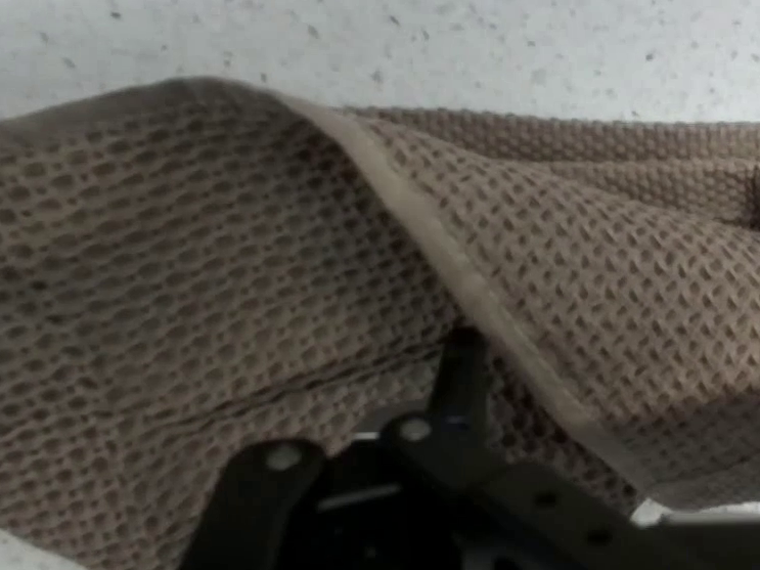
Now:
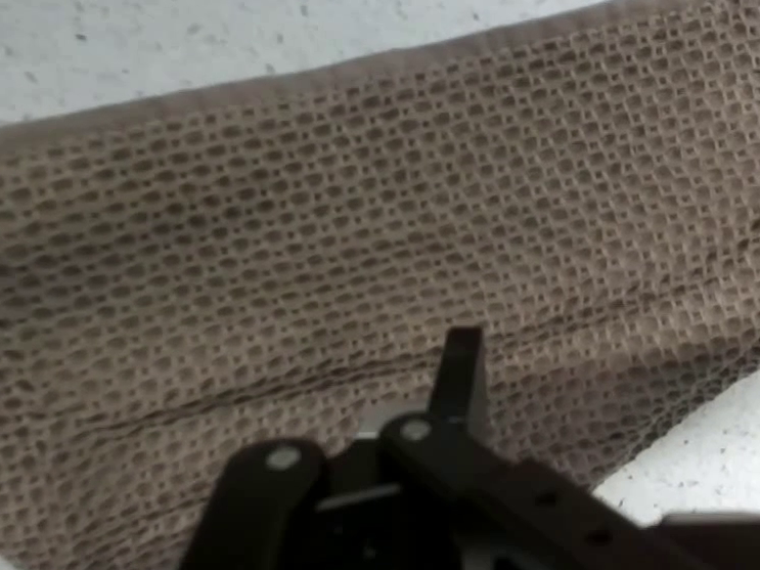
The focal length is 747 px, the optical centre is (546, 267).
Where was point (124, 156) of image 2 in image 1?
[163, 136]
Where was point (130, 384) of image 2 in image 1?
[195, 375]
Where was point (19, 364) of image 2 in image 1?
[80, 361]
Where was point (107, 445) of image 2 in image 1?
[179, 442]
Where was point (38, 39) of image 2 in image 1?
[72, 21]
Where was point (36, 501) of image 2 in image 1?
[112, 506]
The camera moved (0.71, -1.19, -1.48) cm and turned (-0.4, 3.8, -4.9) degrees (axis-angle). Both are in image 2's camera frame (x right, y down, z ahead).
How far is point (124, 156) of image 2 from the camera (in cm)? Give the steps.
Same point in image 1: (163, 136)
Lens distortion: small
Without the rotation = (163, 136) rotated by (0.4, -3.8, 4.9) degrees = (111, 90)
Disparity in y = 90 − 156 = -66 px
Pixels from centre = 90 − 267 = -177 px
Depth = (focal length × move down − pixels from centre × move ahead) / disparity = (747 × (-1.19) − (-177) × (-1.48)) / (-66) = (-888.93 − 261.96) / (-66) = -1150.89 / (-66) = 17.4 cm
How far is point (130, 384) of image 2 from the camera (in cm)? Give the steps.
Same point in image 1: (195, 375)
Lens distortion: small
Without the rotation = (195, 375) rotated by (0.4, -3.8, 4.9) degrees = (125, 340)
Disparity in y = 340 − 384 = -44 px
Pixels from centre = 340 − 267 = 73 px
Depth = (focal length × move down − pixels from centre × move ahead) / disparity = (747 × (-1.19) − 73 × (-1.48)) / (-44) = (-888.93 − (-108.04)) / (-44) = -780.89 / (-44) = 17.7 cm
